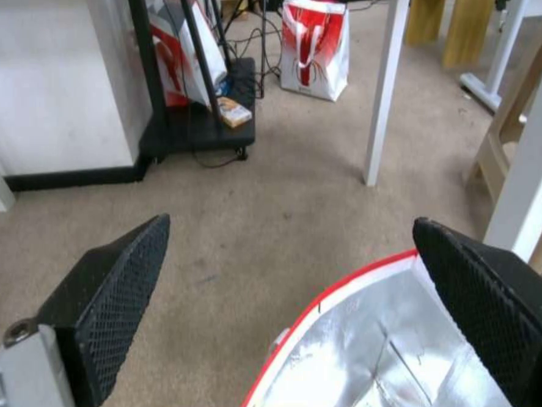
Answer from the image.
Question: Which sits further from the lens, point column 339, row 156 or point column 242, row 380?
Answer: point column 339, row 156

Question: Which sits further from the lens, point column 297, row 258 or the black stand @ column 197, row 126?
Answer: black stand @ column 197, row 126

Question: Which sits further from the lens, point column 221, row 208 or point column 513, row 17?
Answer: point column 513, row 17

